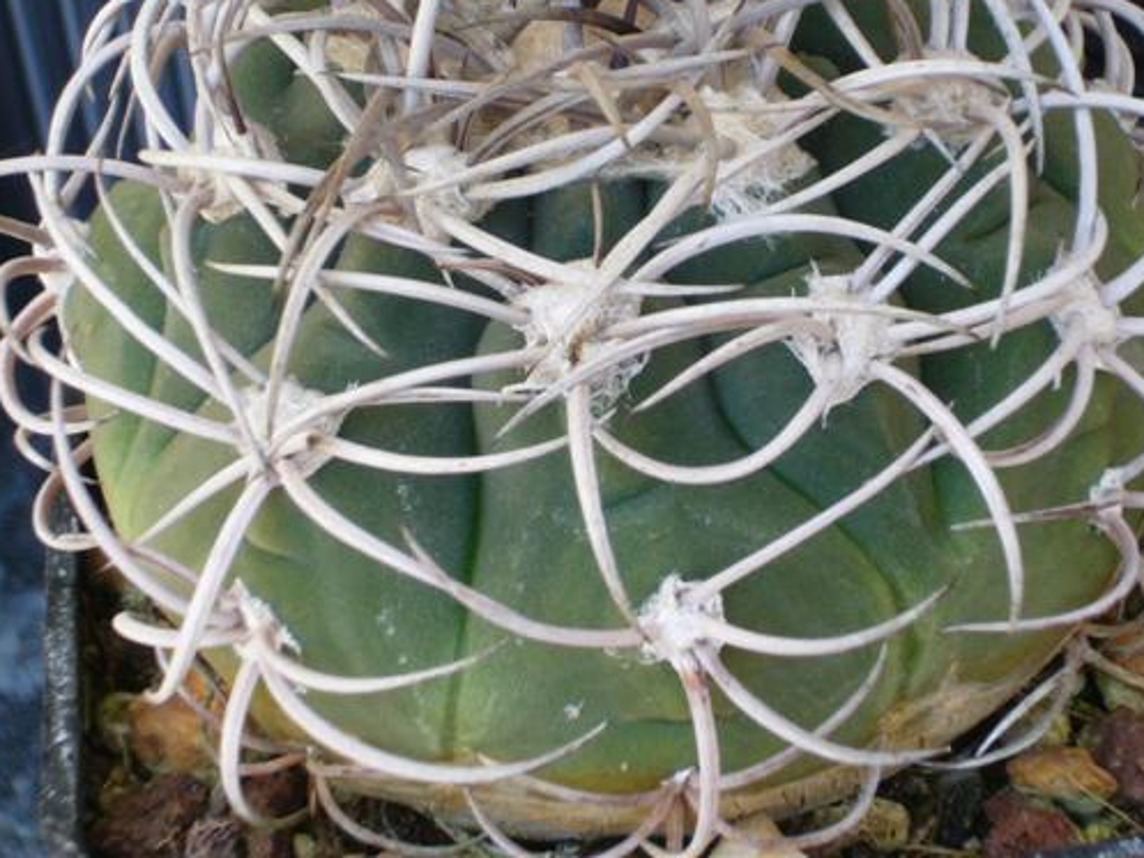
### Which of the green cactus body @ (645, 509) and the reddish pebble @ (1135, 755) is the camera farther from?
reddish pebble

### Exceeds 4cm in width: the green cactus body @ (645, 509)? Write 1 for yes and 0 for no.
1

